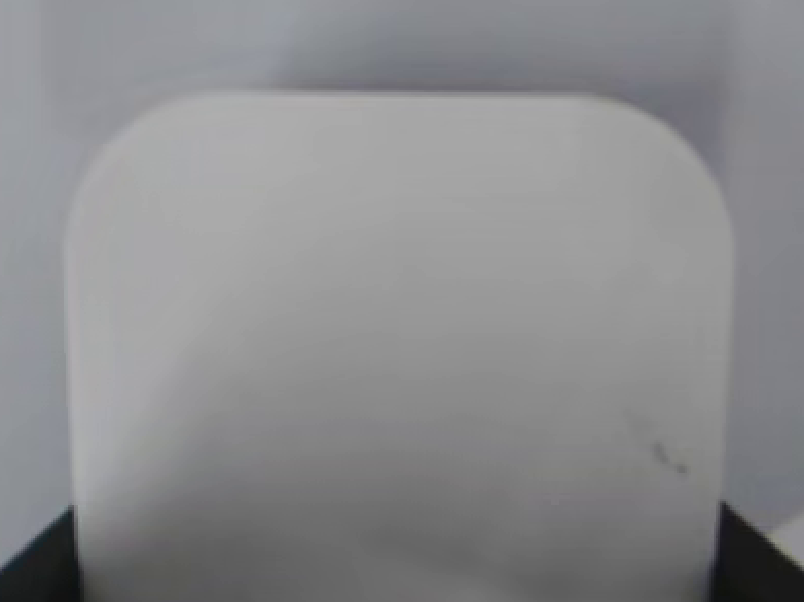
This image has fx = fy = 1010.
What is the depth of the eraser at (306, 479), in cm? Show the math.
Physical size: about 6.1 cm
Endpoints: (72, 479), (722, 479)
Size in the image = 722 - 72 = 650 px
Distance = focal length * physical size / size in the image = 1010 * 6.1 / 650 = 9.5 cm
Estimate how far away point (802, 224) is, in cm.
11.4
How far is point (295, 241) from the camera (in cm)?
9.0
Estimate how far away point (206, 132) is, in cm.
8.9
